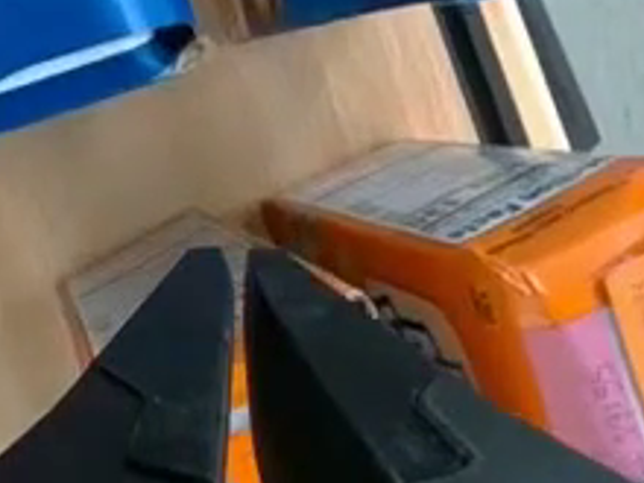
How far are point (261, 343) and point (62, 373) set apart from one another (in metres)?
0.16

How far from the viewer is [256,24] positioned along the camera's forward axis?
0.22 m

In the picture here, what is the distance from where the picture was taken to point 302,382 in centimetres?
8.1

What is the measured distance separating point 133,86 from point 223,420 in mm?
61

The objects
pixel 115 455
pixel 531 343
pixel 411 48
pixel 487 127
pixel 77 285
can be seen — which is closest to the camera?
pixel 115 455

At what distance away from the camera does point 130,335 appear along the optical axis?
3.24 inches

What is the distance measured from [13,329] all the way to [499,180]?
128 mm

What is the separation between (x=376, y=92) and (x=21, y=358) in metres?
0.12

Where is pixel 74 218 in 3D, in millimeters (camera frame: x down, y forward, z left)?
(-6, 236, 63)

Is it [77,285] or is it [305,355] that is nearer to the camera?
[305,355]

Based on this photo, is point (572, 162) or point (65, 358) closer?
point (572, 162)

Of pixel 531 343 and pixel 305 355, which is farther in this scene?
pixel 531 343

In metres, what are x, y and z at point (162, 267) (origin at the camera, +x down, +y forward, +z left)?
(0.007, 0.238, 0.040)

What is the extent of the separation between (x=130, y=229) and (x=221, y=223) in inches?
0.93

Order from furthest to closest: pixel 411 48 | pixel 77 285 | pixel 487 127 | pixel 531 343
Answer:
pixel 487 127
pixel 411 48
pixel 77 285
pixel 531 343

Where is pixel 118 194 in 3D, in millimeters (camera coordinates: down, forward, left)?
(-12, 239, 52)

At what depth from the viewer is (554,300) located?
14.0cm

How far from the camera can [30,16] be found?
0.354ft

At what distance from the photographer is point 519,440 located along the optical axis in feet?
0.23

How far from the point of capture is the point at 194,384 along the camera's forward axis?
7.4cm

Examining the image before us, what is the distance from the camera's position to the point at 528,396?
0.15m

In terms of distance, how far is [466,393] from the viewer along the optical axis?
0.250 ft
